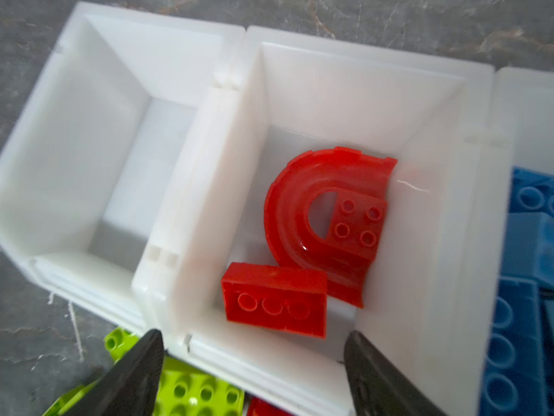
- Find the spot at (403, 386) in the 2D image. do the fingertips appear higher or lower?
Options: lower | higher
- higher
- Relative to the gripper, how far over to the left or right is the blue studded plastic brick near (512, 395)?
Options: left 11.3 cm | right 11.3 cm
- right 11.3 cm
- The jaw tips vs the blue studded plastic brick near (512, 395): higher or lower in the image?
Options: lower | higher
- higher
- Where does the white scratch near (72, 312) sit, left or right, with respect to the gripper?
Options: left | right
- left
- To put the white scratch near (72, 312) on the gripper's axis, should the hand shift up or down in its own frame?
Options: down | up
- down
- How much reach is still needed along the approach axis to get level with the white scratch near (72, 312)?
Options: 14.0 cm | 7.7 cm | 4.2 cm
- 7.7 cm
